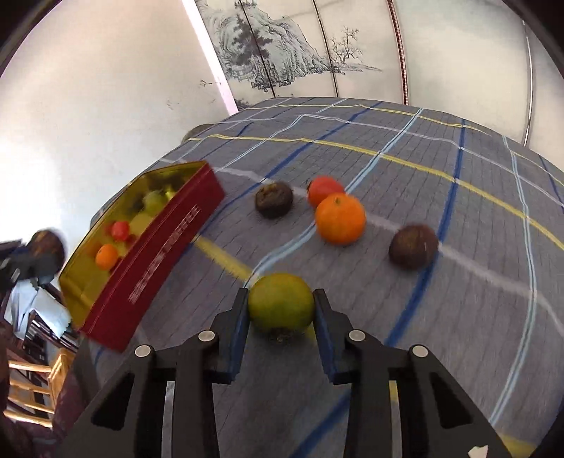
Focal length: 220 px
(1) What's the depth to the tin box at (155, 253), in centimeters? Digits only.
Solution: 18.1
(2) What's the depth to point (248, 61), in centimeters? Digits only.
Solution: 112.1
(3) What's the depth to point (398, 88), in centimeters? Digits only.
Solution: 58.5
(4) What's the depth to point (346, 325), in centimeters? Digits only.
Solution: 8.7
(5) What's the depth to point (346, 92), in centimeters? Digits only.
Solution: 87.4
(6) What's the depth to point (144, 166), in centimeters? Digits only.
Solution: 139.0
